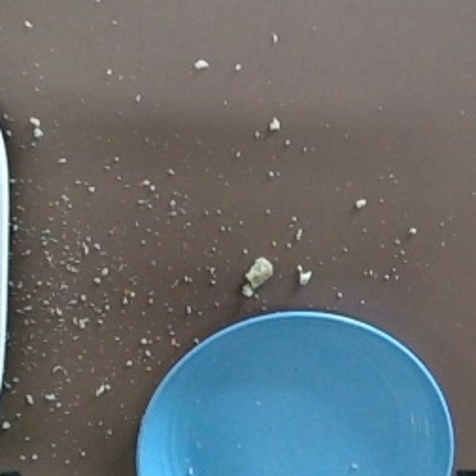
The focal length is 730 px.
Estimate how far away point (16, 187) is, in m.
0.425
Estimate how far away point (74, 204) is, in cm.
43.0
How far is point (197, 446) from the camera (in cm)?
46.6
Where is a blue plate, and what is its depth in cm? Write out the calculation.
Position in the image: (295, 439)
Edge pixels: (138, 453), (452, 453)
Apparent size = 452 − 138 = 314 px
True size ≈ 19.5 cm
Depth = focal length × true size / apparent size = 730 × 19.5 / 314 = 45.3 cm
